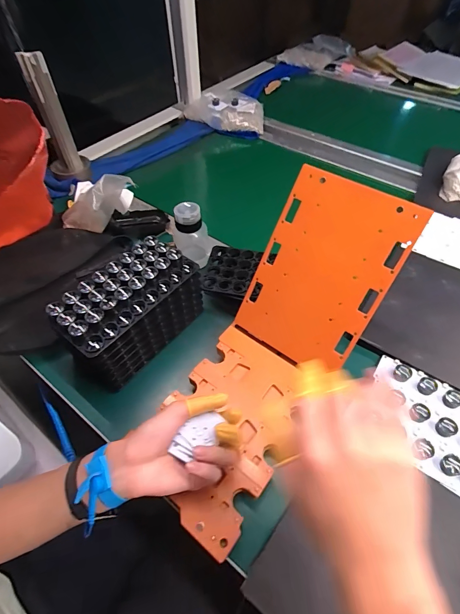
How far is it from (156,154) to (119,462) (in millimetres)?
771

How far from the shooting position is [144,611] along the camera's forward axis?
1.506ft

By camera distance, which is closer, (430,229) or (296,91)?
(430,229)

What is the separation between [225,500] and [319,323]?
0.236m

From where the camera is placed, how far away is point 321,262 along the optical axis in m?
0.421

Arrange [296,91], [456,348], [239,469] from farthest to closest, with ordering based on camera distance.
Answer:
1. [296,91]
2. [456,348]
3. [239,469]

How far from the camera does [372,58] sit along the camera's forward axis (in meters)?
1.163

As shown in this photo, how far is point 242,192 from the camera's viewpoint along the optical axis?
93.5 centimetres

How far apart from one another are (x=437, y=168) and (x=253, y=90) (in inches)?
26.90

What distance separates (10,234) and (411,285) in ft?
2.526

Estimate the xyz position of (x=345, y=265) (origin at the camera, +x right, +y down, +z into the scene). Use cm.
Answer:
(14.1, -5.1, 40.6)

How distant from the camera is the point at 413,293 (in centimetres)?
55.6

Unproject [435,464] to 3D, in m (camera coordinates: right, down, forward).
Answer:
(0.251, 0.191, 0.405)

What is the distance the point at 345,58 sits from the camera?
1211mm

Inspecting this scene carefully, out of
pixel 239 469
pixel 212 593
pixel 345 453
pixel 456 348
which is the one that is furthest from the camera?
pixel 456 348

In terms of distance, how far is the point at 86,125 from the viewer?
3.903ft

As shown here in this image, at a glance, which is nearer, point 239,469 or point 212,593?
point 239,469

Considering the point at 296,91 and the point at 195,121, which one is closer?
the point at 195,121

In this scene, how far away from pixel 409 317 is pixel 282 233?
0.264 meters

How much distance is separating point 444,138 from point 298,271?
3.423ft

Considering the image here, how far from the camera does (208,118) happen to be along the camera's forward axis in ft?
3.107

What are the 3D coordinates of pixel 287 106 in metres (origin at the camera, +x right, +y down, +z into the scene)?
(0.197, -0.688, 1.138)

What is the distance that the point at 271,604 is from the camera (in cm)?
33.5
